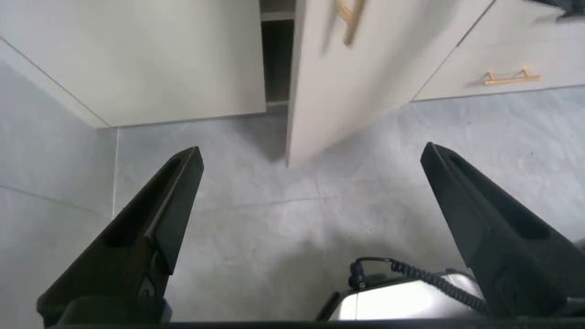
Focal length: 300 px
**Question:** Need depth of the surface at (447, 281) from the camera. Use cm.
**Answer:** 57.1 centimeters

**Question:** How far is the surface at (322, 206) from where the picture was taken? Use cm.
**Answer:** 81.0 centimeters

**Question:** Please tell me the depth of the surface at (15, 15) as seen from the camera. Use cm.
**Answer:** 41.1 centimeters

